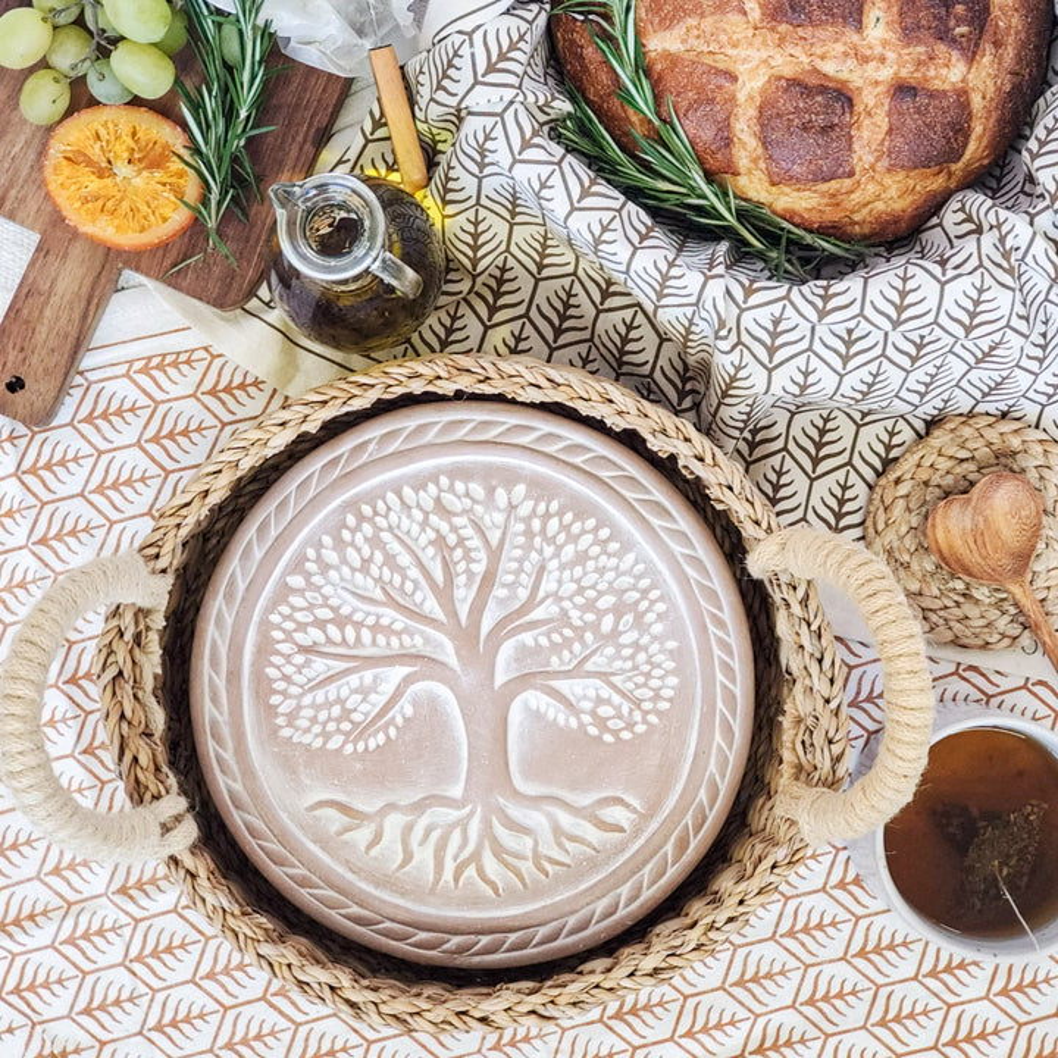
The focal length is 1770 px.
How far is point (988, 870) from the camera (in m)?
0.68
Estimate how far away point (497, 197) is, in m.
0.67
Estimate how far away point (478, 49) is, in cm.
63.1
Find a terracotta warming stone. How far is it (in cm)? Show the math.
Location: (473, 684)
Endpoints: (368, 423), (579, 948)
Span in the image = √((579 - 368)² + (948 - 423)²) = 566 px
Physical span ≈ 20.6 cm
Distance from the camera = focal length · physical span / span in the image = 1770 · 20.6 / 566 = 64.4 cm
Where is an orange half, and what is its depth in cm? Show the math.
Location: (121, 177)
Endpoints: (55, 128), (188, 224)
Span in the image = √((188 - 55)² + (224 - 128)²) = 164 px
Physical span ≈ 6.3 cm
Distance from the camera = focal length · physical span / span in the image = 1770 · 6.3 / 164 = 68.0 cm
